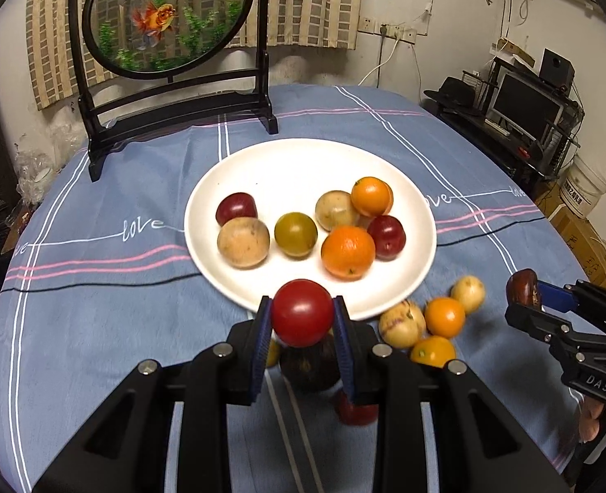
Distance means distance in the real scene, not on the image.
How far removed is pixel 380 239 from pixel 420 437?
19.1cm

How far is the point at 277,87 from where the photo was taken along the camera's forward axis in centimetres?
56.0

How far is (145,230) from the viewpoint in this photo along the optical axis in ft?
0.768

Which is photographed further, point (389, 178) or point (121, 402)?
point (389, 178)

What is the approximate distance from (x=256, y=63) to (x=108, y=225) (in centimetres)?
37.1

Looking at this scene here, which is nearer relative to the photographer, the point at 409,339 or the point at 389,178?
the point at 409,339

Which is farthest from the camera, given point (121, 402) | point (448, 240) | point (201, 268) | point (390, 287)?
point (448, 240)

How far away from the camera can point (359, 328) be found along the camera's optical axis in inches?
3.63

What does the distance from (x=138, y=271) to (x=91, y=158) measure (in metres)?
0.283

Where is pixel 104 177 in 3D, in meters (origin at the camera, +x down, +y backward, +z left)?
(-0.113, -0.315, 0.333)

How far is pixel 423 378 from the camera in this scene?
6.6 cm

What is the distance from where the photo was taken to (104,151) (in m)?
0.352

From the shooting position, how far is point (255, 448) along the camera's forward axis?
13.3cm

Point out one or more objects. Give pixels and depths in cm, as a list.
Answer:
- dark fruit (309, 367): 15.3 cm
- smooth red tomato (301, 312): 10.3 cm
- white plate (284, 162): 31.8 cm

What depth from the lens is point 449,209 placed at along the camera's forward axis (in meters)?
0.296

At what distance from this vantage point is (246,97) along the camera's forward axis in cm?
41.0

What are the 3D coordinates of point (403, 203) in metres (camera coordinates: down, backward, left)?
(-0.049, -0.278, -0.119)

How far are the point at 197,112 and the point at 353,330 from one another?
46.2 cm
